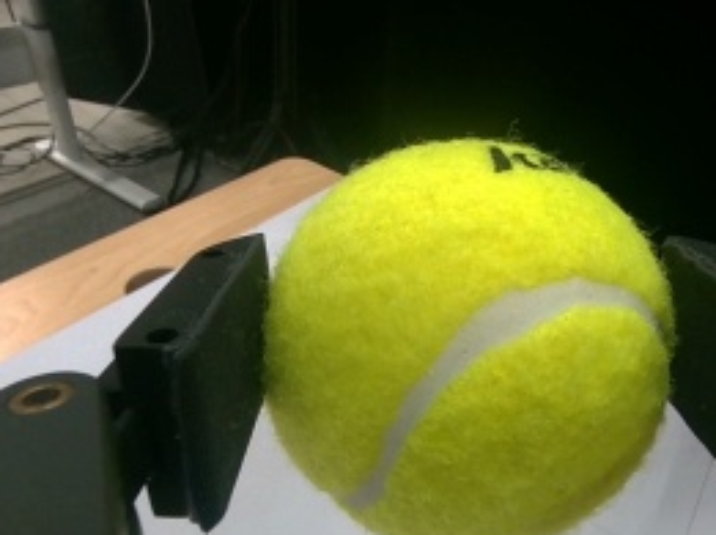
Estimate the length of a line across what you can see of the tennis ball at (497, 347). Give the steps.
Real span ≈ 5.4 cm
Edge pixels: (267, 347), (670, 347)
Span in the image = 670 - 267 = 403 px
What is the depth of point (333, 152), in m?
1.56
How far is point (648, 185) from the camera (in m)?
1.11
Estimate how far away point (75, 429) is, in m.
0.07
